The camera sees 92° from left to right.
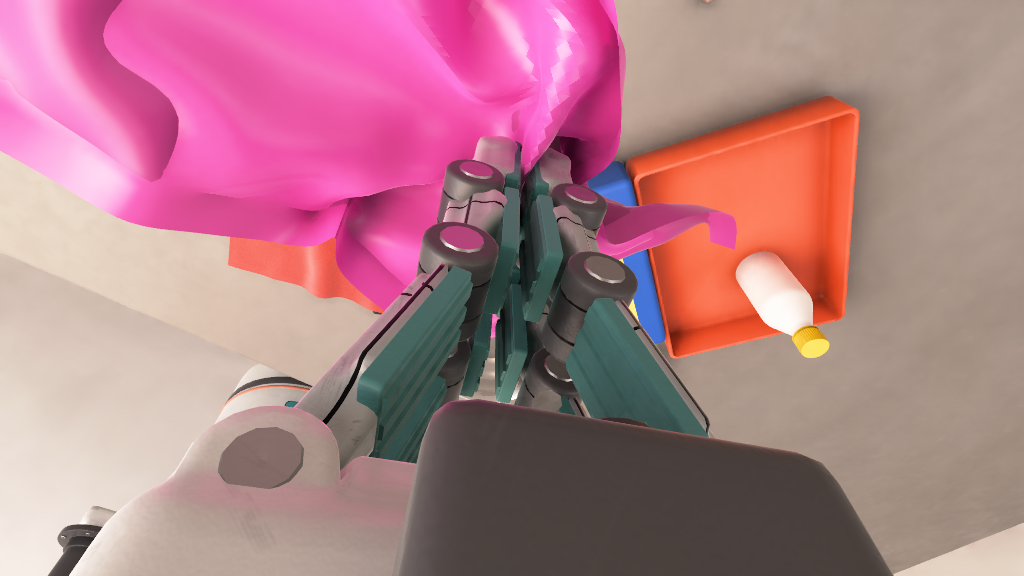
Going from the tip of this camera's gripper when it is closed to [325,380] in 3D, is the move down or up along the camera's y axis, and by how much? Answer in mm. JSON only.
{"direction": "down", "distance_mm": 28}

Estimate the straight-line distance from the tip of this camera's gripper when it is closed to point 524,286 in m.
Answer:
0.038

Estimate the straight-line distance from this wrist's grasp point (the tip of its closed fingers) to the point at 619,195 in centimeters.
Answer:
38.9

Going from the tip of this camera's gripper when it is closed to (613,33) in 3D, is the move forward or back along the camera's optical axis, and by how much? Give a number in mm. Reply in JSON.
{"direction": "back", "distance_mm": 26}

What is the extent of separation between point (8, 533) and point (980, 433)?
6.466 feet

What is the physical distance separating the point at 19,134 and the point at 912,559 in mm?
1554

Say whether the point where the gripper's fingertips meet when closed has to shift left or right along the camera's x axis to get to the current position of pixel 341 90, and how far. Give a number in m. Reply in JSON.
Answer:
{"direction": "left", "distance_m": 0.045}

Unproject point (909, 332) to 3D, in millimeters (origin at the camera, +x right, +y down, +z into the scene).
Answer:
(569, 64, 706)

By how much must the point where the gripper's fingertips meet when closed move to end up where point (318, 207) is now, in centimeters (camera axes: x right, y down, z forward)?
(-6.3, -1.2, 1.5)

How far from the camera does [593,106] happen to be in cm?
13.9

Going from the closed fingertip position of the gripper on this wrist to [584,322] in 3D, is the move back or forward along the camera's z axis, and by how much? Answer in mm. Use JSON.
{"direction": "back", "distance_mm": 53}

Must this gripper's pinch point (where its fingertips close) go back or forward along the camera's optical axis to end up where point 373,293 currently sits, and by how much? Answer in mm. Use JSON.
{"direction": "forward", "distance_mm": 41}

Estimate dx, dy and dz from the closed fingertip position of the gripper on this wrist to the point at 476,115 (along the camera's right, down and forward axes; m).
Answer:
(-0.010, -0.039, 0.005)

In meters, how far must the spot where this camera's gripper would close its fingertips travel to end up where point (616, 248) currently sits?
0.073

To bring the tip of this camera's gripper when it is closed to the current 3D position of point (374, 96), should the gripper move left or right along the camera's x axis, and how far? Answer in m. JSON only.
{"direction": "left", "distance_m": 0.037}

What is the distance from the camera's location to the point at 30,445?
4.043ft

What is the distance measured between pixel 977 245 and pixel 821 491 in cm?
81.6

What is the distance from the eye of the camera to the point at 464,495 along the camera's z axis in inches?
1.10

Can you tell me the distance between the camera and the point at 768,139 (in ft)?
1.753

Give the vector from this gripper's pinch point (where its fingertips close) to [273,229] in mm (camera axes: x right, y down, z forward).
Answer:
(-74, -4, 8)
